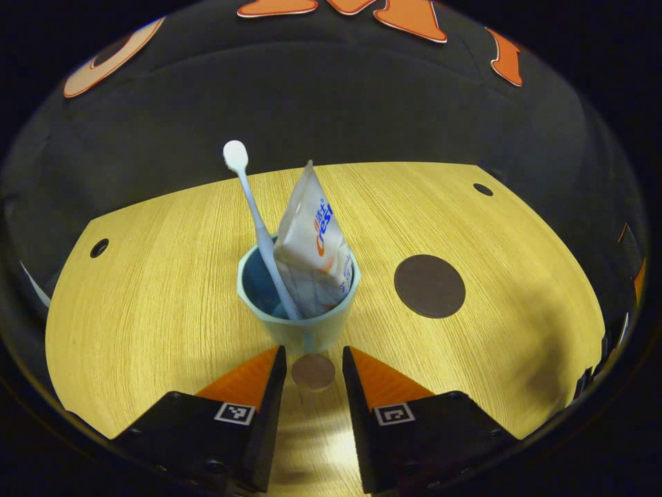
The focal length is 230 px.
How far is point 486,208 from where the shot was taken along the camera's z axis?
0.38 m

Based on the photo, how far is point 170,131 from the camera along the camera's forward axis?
27.6cm

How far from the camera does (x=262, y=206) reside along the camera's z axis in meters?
0.34

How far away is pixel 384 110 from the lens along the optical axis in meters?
0.37

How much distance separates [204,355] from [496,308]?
0.34 meters

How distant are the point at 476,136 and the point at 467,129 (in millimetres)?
41

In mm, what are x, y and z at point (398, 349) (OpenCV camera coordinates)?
(68, 110, 187)

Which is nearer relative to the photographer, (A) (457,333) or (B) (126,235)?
(A) (457,333)

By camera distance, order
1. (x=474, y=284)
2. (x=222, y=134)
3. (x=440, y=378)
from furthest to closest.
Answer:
(x=222, y=134) > (x=474, y=284) > (x=440, y=378)

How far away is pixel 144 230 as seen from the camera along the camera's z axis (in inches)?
11.52

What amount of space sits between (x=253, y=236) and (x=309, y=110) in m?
0.29

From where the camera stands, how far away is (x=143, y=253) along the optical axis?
0.837ft

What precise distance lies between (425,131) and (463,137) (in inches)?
5.09

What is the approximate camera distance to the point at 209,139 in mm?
326

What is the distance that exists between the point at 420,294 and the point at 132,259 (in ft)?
1.37

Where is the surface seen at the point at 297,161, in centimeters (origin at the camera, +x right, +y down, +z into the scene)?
(-6.8, -21.2, 43.4)

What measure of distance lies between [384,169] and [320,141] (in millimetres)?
157

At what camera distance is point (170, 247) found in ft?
0.88

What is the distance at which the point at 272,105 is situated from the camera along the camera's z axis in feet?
1.01

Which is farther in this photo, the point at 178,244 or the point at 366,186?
the point at 366,186

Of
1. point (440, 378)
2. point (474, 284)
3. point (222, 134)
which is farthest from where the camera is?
point (222, 134)

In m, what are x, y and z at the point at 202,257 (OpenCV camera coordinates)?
(-0.170, 0.013, 0.257)

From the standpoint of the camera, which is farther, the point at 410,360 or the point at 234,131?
the point at 234,131
